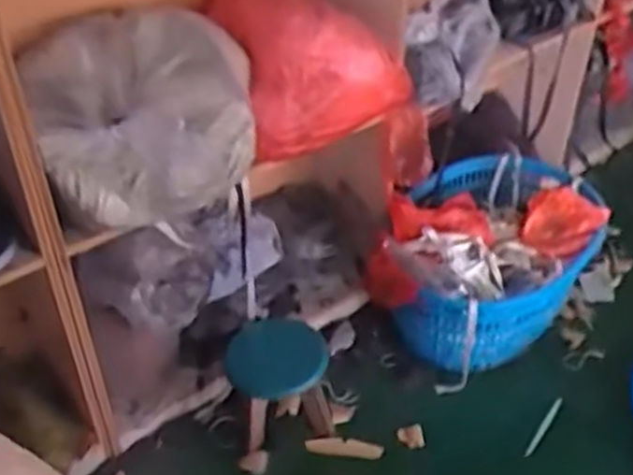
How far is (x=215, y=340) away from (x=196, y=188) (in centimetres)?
54.4

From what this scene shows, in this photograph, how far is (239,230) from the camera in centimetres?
161.8

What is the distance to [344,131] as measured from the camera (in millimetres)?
1475

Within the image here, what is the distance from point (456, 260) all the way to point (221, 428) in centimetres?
66.1

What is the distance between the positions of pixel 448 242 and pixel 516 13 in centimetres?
70.7

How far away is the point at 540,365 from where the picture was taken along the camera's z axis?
68.60 inches

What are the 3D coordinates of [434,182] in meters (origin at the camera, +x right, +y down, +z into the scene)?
(0.324, -0.150, 2.009)

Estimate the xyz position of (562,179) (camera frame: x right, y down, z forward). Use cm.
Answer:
(69.5, -16.5, 204.9)

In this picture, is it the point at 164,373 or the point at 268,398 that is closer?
the point at 268,398

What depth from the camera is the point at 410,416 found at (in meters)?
1.666

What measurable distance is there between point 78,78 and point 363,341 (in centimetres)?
96.1

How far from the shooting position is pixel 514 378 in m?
1.727

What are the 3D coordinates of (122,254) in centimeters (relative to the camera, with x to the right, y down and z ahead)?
(-37.1, 3.3, 143.0)

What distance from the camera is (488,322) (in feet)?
5.320

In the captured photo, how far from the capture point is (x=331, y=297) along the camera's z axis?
196.1 cm

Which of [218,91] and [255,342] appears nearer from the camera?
[218,91]

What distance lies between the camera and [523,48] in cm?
198.6

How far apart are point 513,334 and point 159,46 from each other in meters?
1.026

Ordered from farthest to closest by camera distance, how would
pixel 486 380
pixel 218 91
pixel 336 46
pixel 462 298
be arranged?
pixel 486 380, pixel 462 298, pixel 336 46, pixel 218 91

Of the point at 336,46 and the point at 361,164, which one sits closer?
the point at 336,46

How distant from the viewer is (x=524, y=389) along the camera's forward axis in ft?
5.564

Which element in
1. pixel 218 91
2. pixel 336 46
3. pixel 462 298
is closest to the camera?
pixel 218 91

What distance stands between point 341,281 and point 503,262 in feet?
1.481
